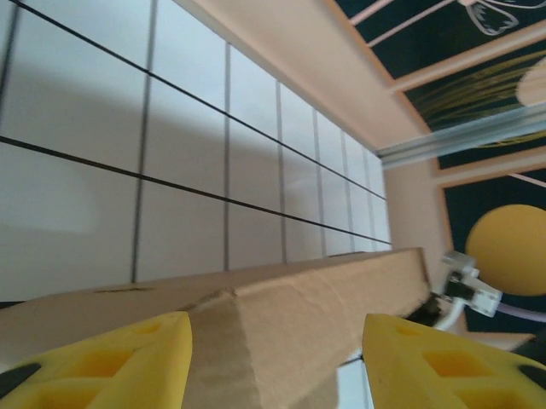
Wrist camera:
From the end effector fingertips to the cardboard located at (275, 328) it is 1.7 inches.
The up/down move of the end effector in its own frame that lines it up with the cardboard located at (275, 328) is 1.2 inches down.
